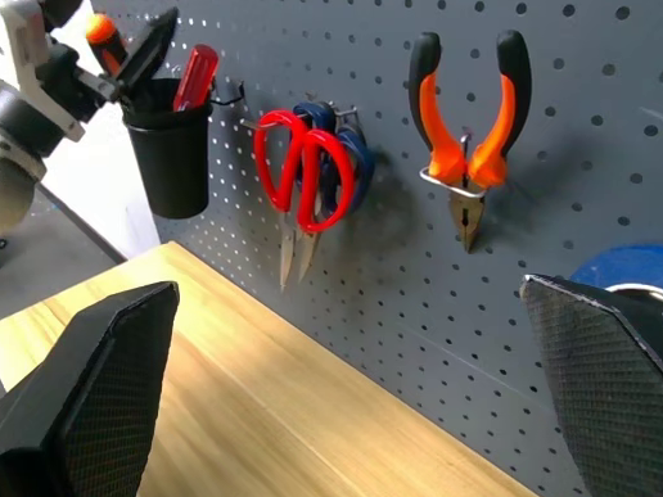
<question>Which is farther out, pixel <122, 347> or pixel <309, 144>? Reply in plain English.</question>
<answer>Pixel <309, 144>, it's more distant.</answer>
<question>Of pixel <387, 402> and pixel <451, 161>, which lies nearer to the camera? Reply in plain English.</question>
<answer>It looks like pixel <451, 161> is nearer.</answer>
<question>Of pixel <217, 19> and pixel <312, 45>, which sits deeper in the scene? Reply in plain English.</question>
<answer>The farther one is pixel <217, 19>.</answer>
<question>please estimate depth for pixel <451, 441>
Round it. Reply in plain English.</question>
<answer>0.46m from the camera.</answer>
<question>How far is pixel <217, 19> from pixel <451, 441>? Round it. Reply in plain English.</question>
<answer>Estimated: 0.43m.</answer>
